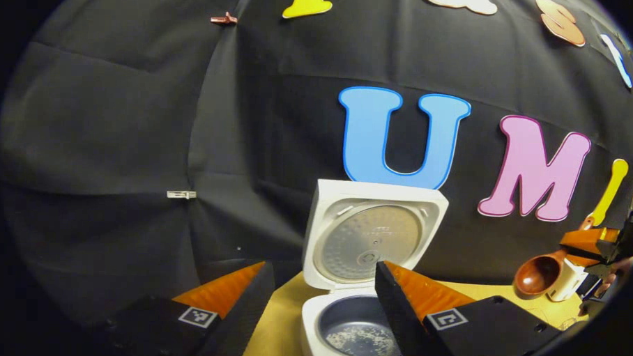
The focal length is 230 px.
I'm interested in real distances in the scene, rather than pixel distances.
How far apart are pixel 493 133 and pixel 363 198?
401 mm

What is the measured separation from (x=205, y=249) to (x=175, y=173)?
336 millimetres

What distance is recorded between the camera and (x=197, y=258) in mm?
700

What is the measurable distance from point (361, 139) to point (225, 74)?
0.542 m

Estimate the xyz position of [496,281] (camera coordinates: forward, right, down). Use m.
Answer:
(0.528, 0.646, 0.453)

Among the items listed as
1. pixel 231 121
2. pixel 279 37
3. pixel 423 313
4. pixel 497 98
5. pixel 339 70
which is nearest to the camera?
pixel 423 313

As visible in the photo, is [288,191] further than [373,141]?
Yes

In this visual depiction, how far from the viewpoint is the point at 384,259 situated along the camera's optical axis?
15.24 inches

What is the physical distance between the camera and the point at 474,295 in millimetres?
530

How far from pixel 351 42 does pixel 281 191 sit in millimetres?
566

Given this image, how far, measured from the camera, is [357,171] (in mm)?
590

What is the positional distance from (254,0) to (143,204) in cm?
92.7

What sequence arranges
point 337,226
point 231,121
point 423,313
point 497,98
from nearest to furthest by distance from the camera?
point 423,313
point 337,226
point 497,98
point 231,121

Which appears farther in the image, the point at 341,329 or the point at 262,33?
the point at 262,33

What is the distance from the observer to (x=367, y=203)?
0.321 m

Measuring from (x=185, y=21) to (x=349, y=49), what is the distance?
1.905ft

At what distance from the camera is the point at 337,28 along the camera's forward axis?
50.5 cm

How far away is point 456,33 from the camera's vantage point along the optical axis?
1.223 ft

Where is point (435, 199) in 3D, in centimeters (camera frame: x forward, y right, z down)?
(33.4, 19.8, 4.4)

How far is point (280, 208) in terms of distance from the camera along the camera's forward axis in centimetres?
77.0

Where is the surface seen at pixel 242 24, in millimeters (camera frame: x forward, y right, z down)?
(629, -299, -664)

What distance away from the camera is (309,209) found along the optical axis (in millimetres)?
720
